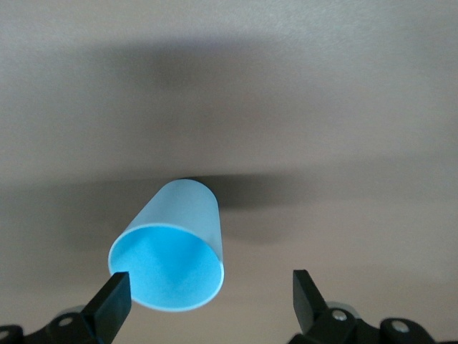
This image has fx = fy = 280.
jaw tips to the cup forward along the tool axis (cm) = 8
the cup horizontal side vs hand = left
